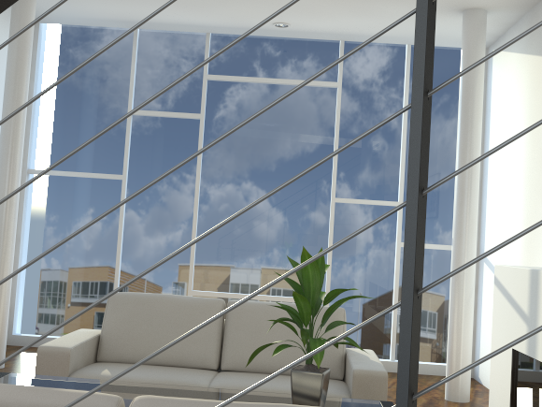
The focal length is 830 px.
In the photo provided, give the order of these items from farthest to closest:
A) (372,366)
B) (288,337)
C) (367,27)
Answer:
(367,27), (288,337), (372,366)

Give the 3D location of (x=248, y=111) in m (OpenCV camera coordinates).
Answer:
(-0.17, -0.69, 6.17)

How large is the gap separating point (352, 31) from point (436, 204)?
1.41m

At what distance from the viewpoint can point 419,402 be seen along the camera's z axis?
4927mm

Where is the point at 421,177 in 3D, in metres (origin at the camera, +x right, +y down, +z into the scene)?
(0.10, -0.02, 0.55)

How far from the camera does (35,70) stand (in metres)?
6.15

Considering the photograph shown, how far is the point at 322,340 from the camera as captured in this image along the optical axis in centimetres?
288

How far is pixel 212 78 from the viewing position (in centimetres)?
616

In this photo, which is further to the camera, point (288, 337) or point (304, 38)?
point (304, 38)

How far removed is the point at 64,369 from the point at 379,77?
135 inches

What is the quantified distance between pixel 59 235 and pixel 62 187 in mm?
355

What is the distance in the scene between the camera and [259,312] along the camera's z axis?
4.35 metres

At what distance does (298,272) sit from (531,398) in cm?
138

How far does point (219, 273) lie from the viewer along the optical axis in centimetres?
613

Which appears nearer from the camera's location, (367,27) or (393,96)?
(367,27)

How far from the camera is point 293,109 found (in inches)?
243

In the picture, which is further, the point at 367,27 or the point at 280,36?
the point at 280,36

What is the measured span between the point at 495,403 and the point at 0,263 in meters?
2.99

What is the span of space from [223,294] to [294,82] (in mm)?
1648

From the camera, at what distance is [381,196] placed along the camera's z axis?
6.14 meters

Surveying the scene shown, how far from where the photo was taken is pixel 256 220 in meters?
6.14

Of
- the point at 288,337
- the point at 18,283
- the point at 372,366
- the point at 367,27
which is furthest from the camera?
the point at 18,283

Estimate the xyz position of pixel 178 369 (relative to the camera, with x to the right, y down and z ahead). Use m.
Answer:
(-0.46, 0.82, 4.13)
